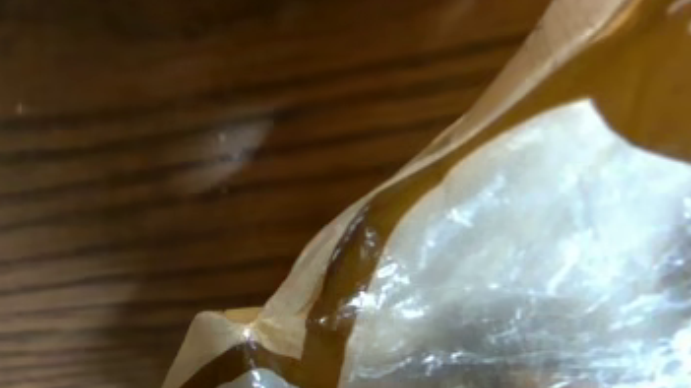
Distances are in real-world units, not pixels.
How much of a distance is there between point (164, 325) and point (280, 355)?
1.9 centimetres

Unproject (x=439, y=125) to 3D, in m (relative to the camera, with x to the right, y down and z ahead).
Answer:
(0.011, -0.008, 0.076)

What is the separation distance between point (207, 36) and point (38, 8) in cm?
1.8

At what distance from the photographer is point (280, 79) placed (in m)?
0.071

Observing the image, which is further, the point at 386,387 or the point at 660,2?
the point at 386,387

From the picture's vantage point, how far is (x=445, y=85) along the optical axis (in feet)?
0.240

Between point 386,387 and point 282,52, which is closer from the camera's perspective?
point 282,52

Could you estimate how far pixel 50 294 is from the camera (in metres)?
0.087

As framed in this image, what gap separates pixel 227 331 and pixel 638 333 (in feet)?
0.183

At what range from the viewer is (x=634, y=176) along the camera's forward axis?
78mm

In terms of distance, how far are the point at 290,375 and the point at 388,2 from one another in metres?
0.050

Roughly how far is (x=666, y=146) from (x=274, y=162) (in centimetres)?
4.4

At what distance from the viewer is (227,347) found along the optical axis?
0.085 m

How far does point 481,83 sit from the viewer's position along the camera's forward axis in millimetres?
73

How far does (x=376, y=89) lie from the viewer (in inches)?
2.87

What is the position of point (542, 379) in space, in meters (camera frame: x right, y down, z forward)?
(0.028, 0.026, 0.093)

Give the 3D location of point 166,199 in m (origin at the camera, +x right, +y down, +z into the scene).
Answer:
(-0.023, 0.001, 0.079)

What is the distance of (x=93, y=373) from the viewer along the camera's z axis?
0.318ft

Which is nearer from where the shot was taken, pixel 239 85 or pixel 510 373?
pixel 239 85

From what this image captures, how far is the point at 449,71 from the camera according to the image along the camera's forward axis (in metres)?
0.072
